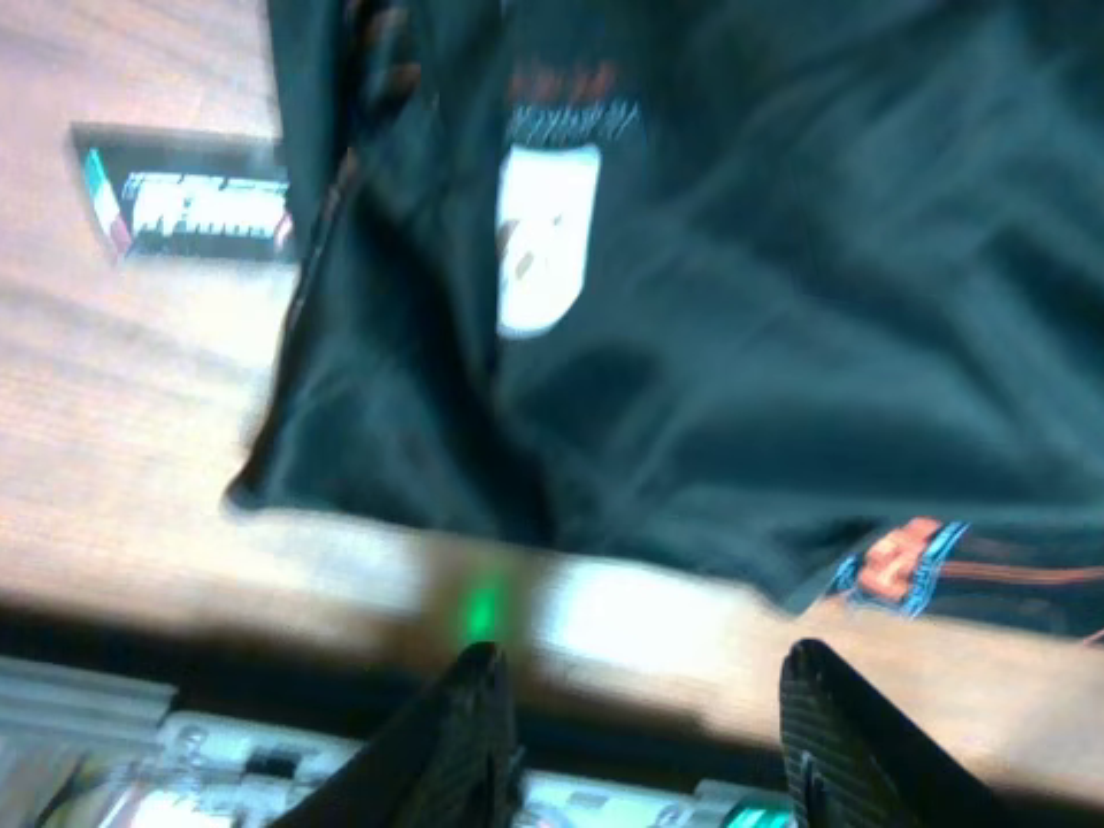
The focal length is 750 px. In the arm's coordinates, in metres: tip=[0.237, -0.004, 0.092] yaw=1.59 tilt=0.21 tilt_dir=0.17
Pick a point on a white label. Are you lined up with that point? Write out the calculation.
White label: at (546, 175)
Spot straight below the gripper: (632, 289)
Error right in the image ≈ -0.017 m
Error up in the image ≈ 0.027 m
Image right, in the arm's axes = (cos(yaw), sin(yaw)) = (cos(1.59), sin(1.59)) = (-0.019, 1.000)
Image up, in the arm's axes = (-sin(yaw), cos(yaw)) = (-1.000, -0.019)
Move = error right × image right + error up × image up = -0.017 × (-0.019, 1.000) + 0.027 × (-1.000, -0.019) = (-0.027, -0.018) m
Goal = tip + move = (0.237, -0.004) + (-0.027, -0.018) = (0.210, -0.022) m
Length of the move = √((-0.027)² + (-0.018)²) = 0.032 m
Lined up (within 0.02 m)? 0.032 ≥ 0.02, so no
